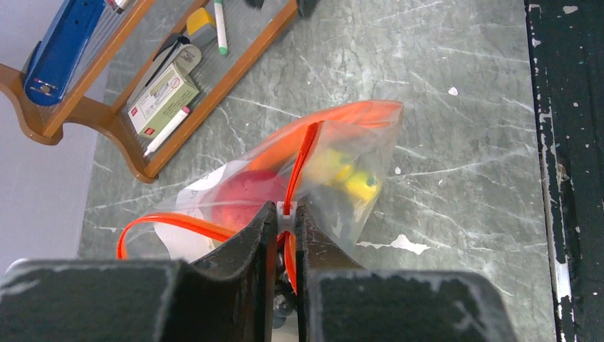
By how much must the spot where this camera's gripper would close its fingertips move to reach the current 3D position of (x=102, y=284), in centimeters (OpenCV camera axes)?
(-1.6, -0.5, -11.6)

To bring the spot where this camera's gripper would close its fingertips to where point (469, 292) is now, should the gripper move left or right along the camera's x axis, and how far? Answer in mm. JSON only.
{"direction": "right", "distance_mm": 24}

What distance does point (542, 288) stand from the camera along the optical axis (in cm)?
27.9

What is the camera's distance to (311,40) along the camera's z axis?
0.433m

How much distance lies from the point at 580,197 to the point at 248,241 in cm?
32.8

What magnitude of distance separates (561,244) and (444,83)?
0.641 ft

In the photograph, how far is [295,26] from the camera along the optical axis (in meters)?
0.448

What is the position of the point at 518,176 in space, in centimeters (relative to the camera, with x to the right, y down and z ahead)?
(21.5, 0.3, 30.2)

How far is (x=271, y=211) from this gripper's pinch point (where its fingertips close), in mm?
22

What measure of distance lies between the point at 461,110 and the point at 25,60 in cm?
66.5

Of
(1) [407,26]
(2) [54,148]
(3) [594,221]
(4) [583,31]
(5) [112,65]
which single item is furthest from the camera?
(5) [112,65]

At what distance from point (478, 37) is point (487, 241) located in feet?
0.731

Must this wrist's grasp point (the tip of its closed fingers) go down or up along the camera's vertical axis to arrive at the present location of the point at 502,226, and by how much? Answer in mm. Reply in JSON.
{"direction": "down", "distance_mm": 35}

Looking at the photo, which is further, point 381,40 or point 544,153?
point 381,40

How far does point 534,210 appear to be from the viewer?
0.291 m

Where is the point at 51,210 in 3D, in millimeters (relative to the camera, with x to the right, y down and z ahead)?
(-439, 66, 534)

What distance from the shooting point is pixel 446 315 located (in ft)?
0.102

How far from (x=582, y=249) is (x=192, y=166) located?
479mm

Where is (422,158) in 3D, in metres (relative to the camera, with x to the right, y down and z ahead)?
(0.136, -0.016, 0.342)

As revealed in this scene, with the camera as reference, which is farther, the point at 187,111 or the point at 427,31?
the point at 187,111

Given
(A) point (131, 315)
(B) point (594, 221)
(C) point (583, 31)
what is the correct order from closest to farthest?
(A) point (131, 315)
(B) point (594, 221)
(C) point (583, 31)

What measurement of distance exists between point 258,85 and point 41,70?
26.9 centimetres

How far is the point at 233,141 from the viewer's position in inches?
18.04

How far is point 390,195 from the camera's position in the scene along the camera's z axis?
350mm

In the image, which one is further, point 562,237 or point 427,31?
point 427,31

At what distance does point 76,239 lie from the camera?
568mm

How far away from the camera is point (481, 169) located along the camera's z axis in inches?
12.44
